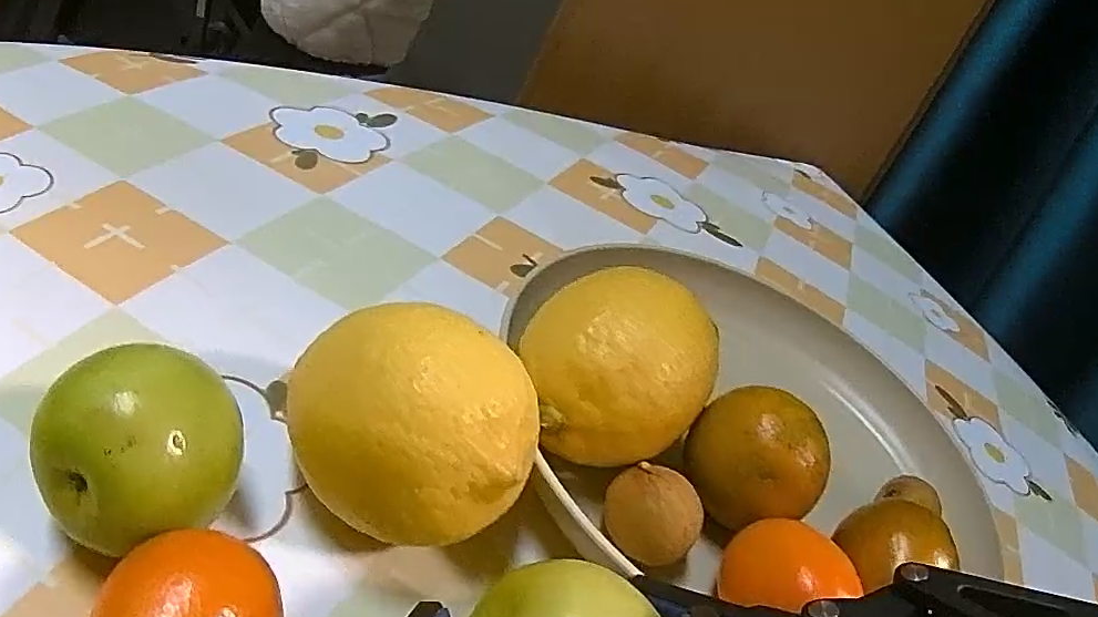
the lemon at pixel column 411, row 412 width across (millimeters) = 56
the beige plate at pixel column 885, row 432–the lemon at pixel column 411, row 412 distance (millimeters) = 218
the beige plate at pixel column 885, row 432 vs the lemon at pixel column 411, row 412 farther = beige plate
